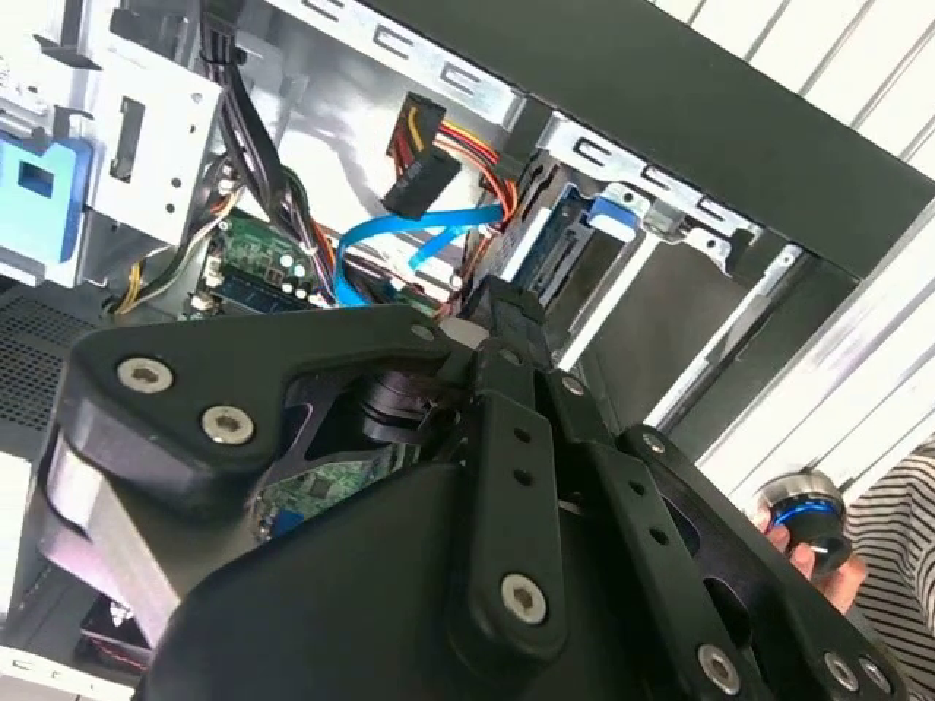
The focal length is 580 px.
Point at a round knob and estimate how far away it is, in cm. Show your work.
Location: (801, 510)
Edge pixels: (789, 533), (844, 501)
Size in pixels = sqrt((844 - 789)^2 + (533 - 501)^2) = 64 px
Physical size: about 5.1 cm
Depth = focal length * physical size / size in pixels = 580 * 5.1 / 64 = 46.2 cm
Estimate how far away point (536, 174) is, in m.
0.27
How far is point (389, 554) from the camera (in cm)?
6.9
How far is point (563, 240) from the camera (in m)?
0.22
